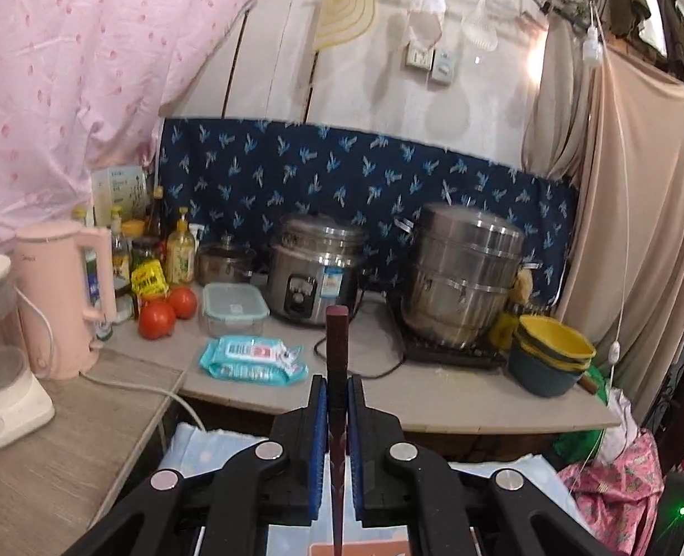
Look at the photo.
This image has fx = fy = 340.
Prompt: Give the depth of the surface at [361, 306] relative to the camera. A rough figure will do.
Response: 42 inches

Prompt: Give me the range from the camera to the surface at [389, 258]. A rough figure will do.
Response: 44 inches

Prompt: Camera-wise, the surface at [575, 72] or the surface at [270, 367], which is closer?
Response: the surface at [270, 367]

Prompt: Checking: how far is the surface at [120, 301] from my camera right now? A rough figure will do.
Response: 26 inches

Prompt: Compared with the surface at [272, 352], is the surface at [538, 318] closer to the camera? Reply YES or NO.
Response: NO

Prompt: Could you tell me how far apart the surface at [361, 306] and the surface at [389, 258] really are? A rough figure will do.
Response: 7 inches

Prompt: How far does the surface at [538, 318] sit from the surface at [270, 367]? A rough figure will do.
Response: 28 inches

Prompt: If I drew a straight line from the surface at [272, 352] to the surface at [120, 301], how long would it be? A rough figure will do.
Response: 15 inches

